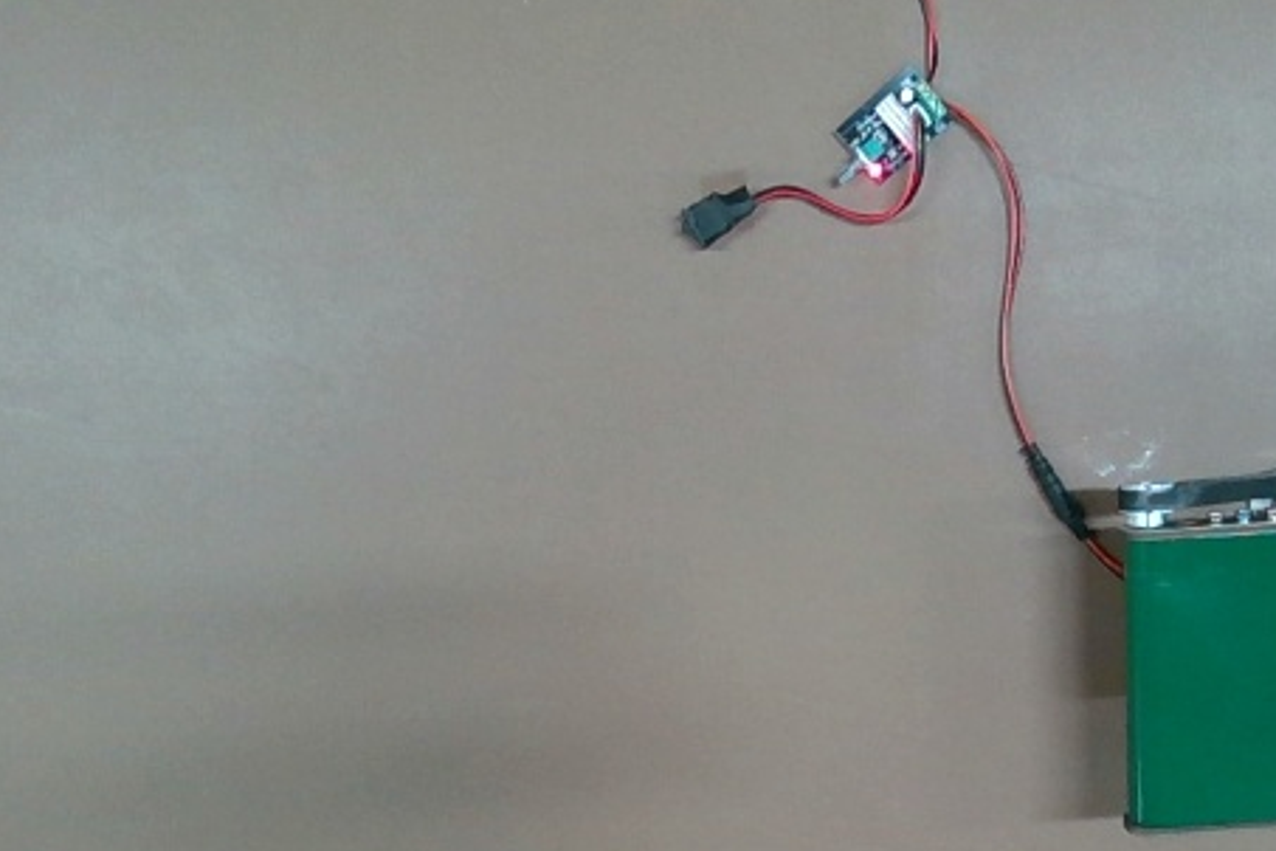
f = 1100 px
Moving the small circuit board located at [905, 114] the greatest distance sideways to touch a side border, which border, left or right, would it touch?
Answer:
Left.
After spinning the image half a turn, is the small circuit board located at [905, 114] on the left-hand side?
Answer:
Yes.
